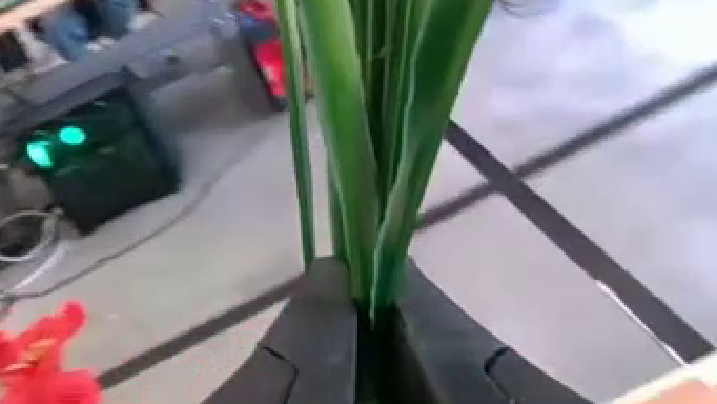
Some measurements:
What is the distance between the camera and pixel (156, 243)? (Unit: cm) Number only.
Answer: 243.3
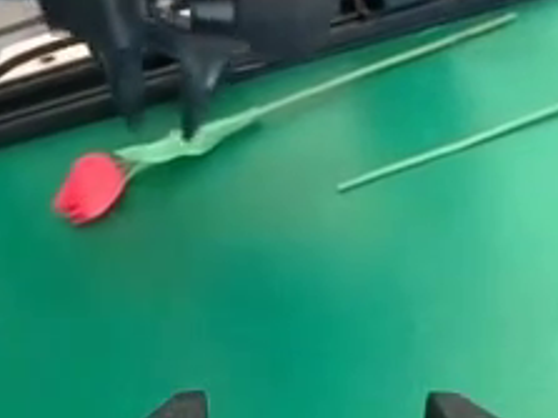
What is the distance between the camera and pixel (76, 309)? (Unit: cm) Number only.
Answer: 47.0
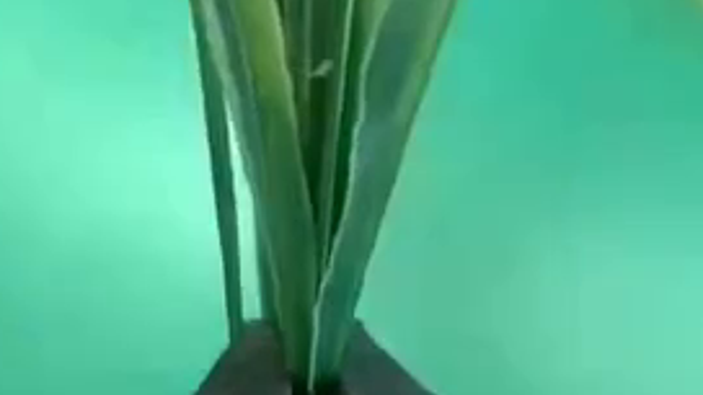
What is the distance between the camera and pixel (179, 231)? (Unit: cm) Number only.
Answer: 26.7
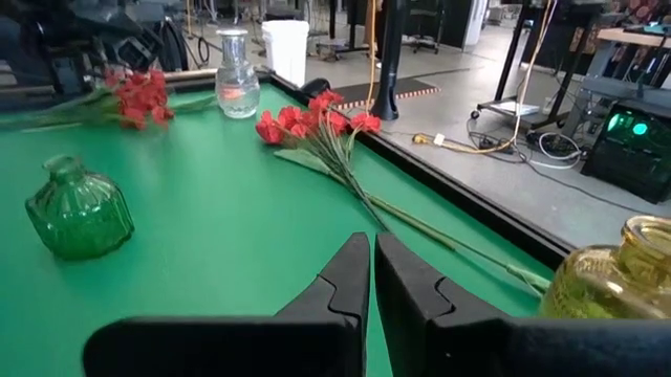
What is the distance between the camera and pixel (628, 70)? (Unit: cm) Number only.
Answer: 234.2
